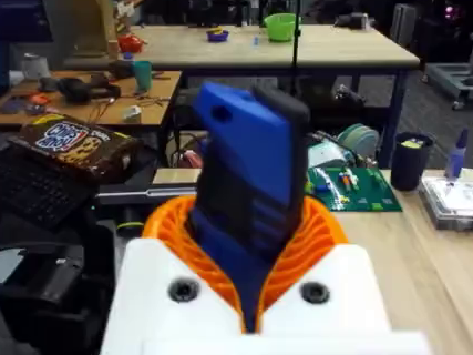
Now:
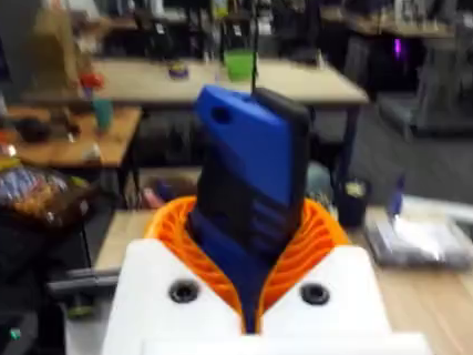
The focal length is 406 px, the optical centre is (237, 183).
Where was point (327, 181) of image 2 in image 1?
[376, 143]
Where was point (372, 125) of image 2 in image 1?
[420, 93]
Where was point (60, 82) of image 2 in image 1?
[100, 47]
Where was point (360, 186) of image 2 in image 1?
[418, 143]
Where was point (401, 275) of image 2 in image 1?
[462, 238]
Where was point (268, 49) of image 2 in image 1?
[309, 13]
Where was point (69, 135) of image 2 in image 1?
[110, 96]
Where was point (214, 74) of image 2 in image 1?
[253, 38]
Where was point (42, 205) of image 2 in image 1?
[86, 159]
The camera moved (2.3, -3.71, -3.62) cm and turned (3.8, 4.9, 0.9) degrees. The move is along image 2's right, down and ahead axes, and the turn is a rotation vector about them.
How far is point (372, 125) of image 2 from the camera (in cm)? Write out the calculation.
Same point in image 1: (420, 93)
Lens distortion: small
Corrected for the turn = (420, 93) rotated by (-3.8, -4.9, -0.9) degrees = (377, 121)
Disparity in x = 377 - 372 = 5 px, too small to triangulate
Depth by eye ≈ 399.5 cm
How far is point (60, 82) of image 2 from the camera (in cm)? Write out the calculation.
Same point in image 1: (100, 47)
Lens distortion: small
Corrected for the turn = (100, 47) rotated by (-3.8, -4.9, -0.9) degrees = (61, 75)
Disparity in y = 75 - 82 = -7 px, too small to triangulate
Depth by eye ≈ 214.1 cm
